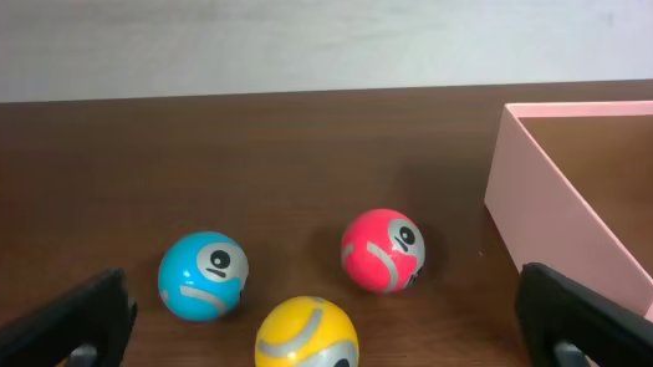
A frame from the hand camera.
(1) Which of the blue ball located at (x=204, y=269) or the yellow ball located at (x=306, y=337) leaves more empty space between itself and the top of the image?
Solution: the yellow ball
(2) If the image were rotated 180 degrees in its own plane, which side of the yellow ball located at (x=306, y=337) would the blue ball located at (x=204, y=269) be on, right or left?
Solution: right
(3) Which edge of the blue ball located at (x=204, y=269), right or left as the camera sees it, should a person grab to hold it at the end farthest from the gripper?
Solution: left
